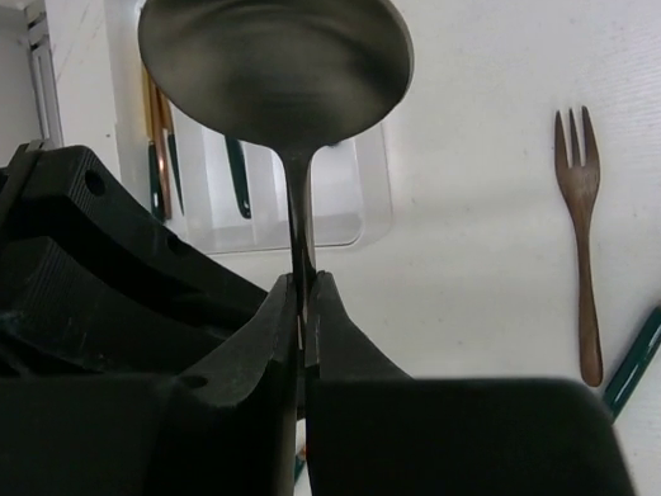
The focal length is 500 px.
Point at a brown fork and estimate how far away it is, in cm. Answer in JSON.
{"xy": [579, 180], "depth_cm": 29.3}
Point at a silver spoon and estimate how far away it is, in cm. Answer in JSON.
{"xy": [274, 45], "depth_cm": 12.2}
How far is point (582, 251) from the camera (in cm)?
29.4
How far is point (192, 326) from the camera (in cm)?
15.0
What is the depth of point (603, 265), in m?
0.29
